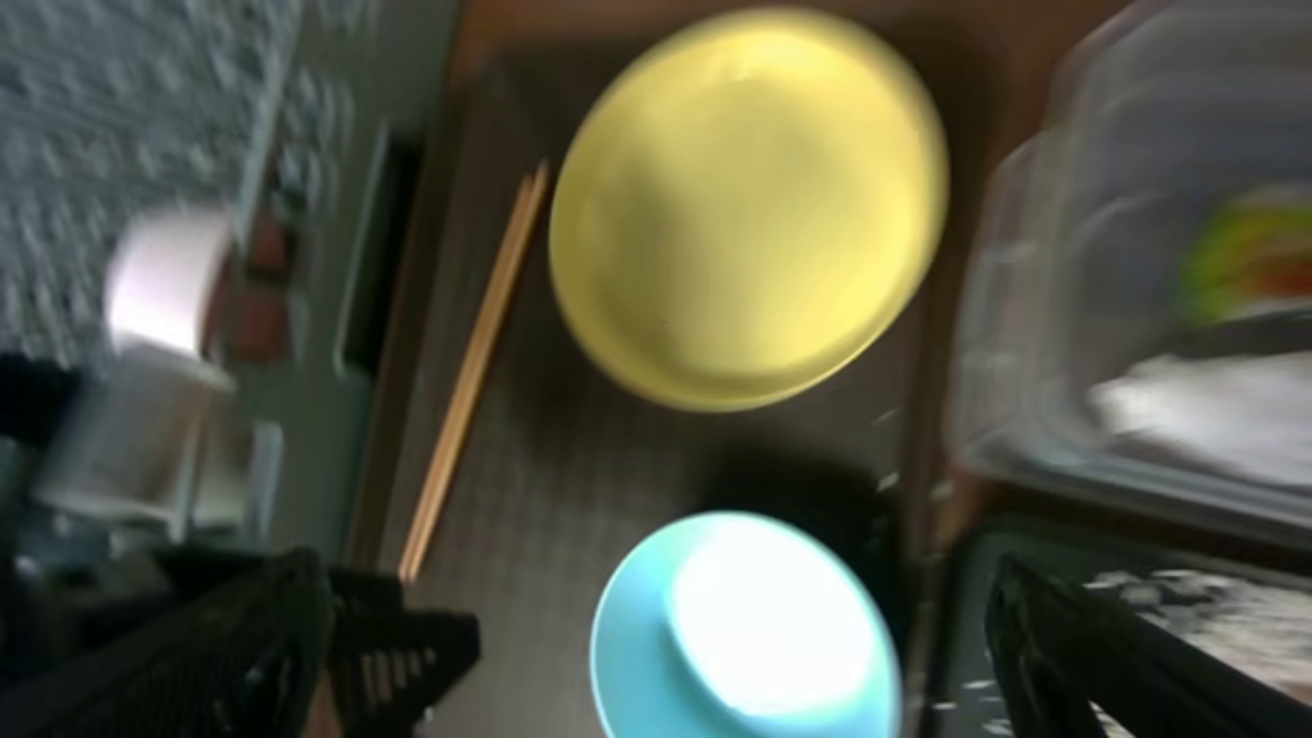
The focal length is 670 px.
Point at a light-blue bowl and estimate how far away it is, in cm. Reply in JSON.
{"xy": [659, 704], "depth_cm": 28.7}
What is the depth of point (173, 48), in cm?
50.5
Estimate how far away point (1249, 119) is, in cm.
21.8
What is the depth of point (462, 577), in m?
0.362
